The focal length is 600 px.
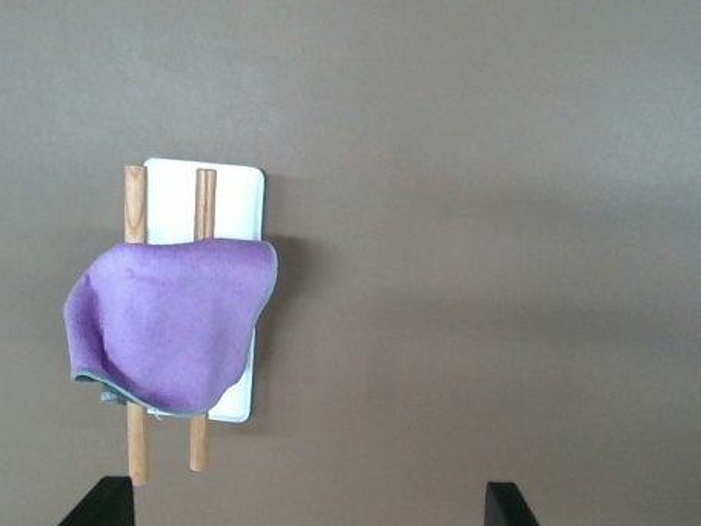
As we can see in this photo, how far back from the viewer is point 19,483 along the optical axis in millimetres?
589

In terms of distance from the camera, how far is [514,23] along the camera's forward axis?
506 mm

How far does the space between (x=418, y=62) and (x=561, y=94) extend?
0.412 ft

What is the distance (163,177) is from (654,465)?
0.537 meters

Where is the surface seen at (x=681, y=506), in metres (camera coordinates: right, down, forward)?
(0.329, 0.242, 0.577)

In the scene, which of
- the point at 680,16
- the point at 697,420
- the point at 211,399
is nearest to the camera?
the point at 211,399

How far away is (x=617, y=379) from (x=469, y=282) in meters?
0.171

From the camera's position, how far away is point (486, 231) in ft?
1.758

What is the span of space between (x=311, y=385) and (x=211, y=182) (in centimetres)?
22.8

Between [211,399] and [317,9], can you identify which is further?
[317,9]

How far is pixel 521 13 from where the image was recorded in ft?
1.654

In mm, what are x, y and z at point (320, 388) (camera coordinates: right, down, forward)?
(-29, 120, 565)

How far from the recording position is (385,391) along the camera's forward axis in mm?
564

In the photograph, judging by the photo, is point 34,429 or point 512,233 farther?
point 34,429

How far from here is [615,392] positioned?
559mm

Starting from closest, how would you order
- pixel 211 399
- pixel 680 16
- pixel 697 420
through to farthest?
1. pixel 211 399
2. pixel 680 16
3. pixel 697 420

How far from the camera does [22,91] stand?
524 millimetres

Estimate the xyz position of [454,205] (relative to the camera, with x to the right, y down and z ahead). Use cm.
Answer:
(9.2, -5.0, 53.2)

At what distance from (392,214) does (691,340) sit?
0.302 m

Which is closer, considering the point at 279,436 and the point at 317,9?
the point at 317,9

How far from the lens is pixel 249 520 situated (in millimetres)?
591

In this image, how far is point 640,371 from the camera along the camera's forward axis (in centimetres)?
55.5

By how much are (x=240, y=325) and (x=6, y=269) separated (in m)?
0.250
